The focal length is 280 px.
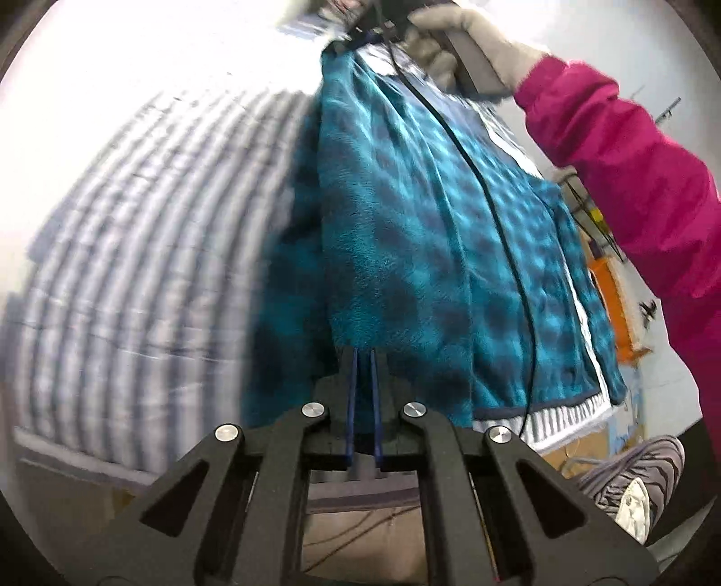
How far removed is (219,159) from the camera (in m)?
0.20

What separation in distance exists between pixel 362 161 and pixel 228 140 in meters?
0.14

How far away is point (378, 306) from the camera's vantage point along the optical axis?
0.15m

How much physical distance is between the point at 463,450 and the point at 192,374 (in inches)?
5.85

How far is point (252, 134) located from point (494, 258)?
0.31m

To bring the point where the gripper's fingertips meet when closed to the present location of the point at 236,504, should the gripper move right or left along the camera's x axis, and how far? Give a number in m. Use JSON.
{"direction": "left", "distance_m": 0.032}

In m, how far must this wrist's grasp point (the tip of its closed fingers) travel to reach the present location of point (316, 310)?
0.07

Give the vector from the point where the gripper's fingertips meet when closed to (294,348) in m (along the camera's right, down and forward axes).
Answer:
(-0.042, 0.003, 0.039)

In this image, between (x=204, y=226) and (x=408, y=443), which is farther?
(x=204, y=226)

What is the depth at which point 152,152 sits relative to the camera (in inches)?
6.87

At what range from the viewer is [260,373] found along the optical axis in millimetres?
156

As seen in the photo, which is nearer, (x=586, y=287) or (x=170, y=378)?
(x=170, y=378)

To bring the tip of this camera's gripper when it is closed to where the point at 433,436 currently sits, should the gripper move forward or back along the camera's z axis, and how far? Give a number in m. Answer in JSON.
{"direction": "back", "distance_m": 0.063}

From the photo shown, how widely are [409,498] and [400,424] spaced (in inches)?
4.82

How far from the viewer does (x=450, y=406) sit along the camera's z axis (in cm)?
16.7

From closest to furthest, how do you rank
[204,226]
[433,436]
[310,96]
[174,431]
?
[433,436]
[174,431]
[204,226]
[310,96]

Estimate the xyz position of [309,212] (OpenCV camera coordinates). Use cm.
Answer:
(-4.2, -6.4, 22.2)

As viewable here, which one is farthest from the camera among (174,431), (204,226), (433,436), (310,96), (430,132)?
(430,132)

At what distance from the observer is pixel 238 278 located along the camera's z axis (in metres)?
0.18

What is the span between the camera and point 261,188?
21.4 centimetres

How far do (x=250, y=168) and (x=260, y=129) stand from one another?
0.215 feet

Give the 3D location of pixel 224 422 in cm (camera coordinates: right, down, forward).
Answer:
(-8.0, 7.8, 13.4)

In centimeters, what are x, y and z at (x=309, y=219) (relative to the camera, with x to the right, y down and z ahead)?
(-4.2, -5.7, 21.8)

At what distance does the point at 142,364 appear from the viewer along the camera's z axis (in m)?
0.12

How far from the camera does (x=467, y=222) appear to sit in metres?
0.32

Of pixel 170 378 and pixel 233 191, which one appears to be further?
pixel 233 191

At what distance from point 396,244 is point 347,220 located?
0.116 ft
